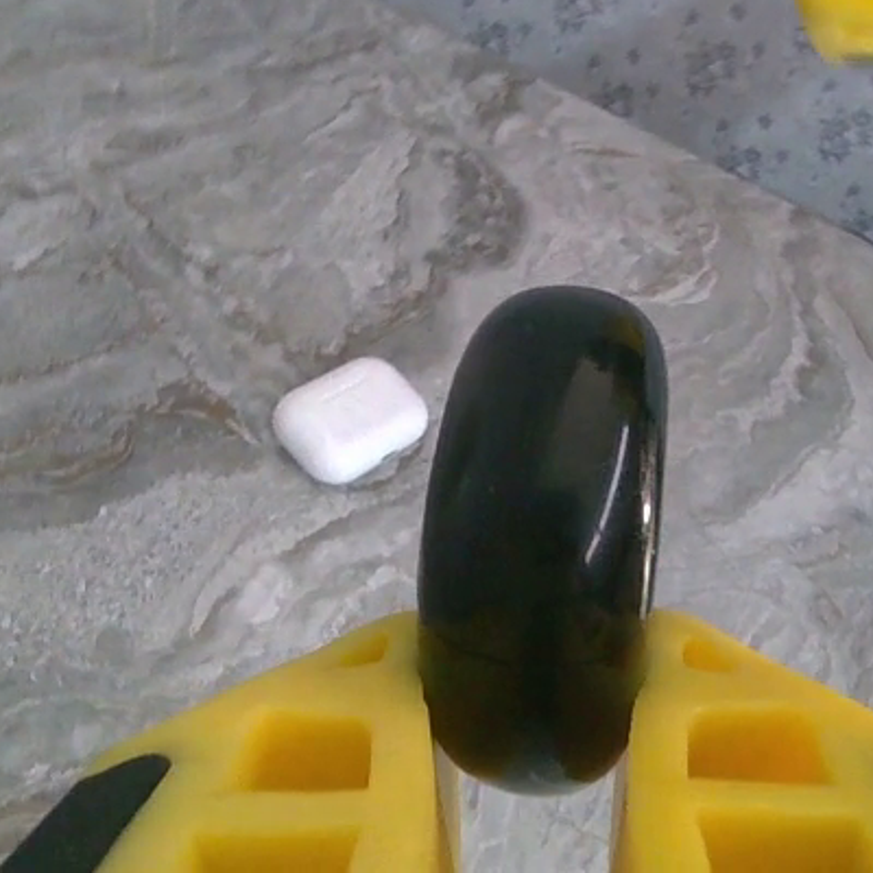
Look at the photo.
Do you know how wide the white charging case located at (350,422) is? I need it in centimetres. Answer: Best guess: 5.8 cm.
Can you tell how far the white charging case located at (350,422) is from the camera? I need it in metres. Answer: It's 0.337 m away.
